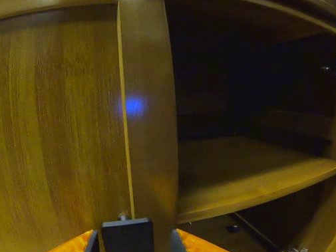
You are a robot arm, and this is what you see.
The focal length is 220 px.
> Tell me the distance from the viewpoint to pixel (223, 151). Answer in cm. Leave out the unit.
33.5
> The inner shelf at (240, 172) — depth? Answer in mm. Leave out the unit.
240
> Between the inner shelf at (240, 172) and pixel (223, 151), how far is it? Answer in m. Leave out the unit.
0.097
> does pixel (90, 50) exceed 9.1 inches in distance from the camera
nope
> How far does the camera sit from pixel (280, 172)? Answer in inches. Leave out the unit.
8.9
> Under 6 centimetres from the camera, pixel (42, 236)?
nope
